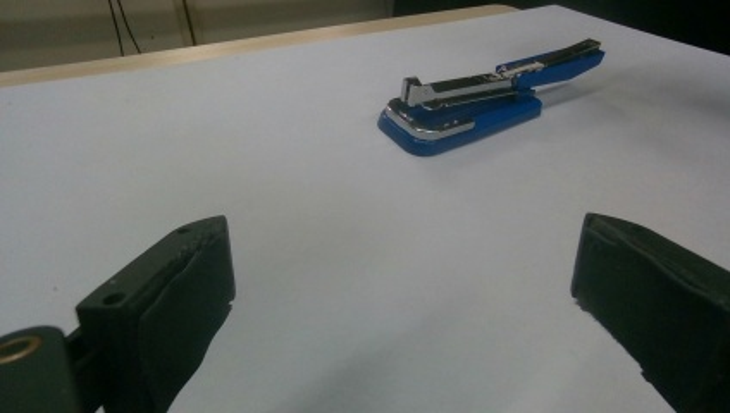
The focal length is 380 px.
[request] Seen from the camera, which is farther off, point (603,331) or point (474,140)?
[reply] Probably point (474,140).
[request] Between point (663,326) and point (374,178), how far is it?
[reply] About 17.5 cm.
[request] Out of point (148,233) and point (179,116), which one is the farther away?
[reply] Point (179,116) is further.
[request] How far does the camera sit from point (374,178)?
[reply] It's 23.1 cm away.
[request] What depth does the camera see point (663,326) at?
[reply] It's about 6.8 cm away.
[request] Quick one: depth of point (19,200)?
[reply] Depth: 19.9 cm.
